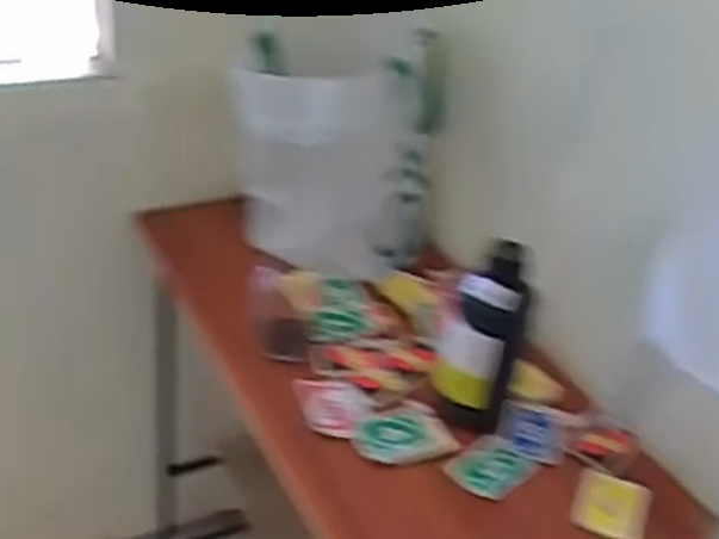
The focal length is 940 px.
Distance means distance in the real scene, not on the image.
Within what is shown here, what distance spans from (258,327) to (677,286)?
48.0 centimetres

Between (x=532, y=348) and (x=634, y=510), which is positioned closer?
(x=634, y=510)

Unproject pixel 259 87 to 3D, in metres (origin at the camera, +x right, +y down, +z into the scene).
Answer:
(-0.124, -0.226, 1.164)

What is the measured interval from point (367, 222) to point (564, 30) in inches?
15.09

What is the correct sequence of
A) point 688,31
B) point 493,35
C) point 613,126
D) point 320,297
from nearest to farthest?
point 688,31, point 613,126, point 493,35, point 320,297

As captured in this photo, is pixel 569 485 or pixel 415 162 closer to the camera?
pixel 569 485

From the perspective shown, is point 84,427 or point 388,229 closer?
point 388,229

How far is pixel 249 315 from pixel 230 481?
581mm

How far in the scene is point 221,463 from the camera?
5.215ft

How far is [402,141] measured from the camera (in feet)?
3.953

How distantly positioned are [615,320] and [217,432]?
29.82 inches

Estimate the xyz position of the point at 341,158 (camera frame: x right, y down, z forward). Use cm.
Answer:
(-2.3, -14.4, 121.4)

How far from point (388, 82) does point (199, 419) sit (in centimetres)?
67.2

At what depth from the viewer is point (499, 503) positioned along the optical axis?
3.262ft

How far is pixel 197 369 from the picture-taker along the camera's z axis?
4.882ft

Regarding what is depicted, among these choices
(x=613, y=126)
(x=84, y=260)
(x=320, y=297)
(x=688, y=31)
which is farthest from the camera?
(x=84, y=260)

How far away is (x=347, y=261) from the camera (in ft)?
4.266

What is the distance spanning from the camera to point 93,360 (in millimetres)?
1757

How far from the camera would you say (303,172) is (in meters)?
1.239

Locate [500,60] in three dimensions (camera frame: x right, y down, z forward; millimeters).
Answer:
(167, -248, 1124)

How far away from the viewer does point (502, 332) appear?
1.015 meters

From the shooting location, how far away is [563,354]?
113.1cm

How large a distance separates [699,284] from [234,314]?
53.3 centimetres
